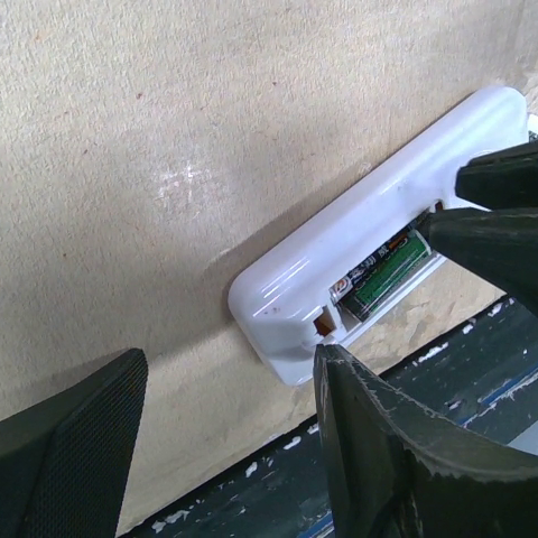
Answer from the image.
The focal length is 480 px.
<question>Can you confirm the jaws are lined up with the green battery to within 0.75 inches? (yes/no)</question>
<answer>no</answer>
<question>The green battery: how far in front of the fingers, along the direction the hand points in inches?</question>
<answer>0.9</answer>
